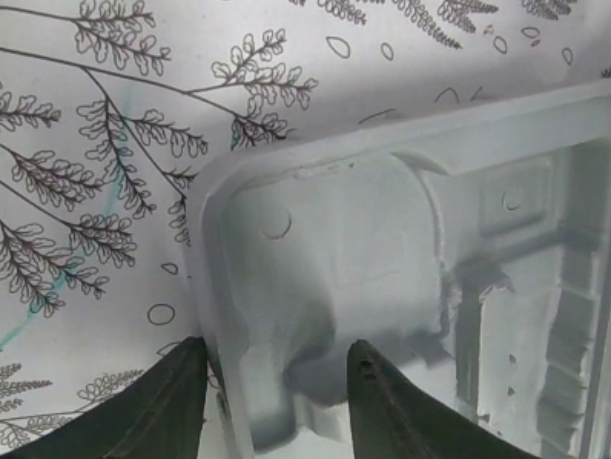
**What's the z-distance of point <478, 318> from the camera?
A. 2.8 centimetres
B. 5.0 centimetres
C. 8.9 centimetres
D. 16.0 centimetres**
D

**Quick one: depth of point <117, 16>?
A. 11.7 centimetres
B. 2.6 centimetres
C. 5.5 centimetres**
A

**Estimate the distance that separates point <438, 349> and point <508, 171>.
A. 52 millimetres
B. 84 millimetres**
A

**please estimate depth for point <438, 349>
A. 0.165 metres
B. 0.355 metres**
A

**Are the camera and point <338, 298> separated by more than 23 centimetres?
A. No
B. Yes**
A

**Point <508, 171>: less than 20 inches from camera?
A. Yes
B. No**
A

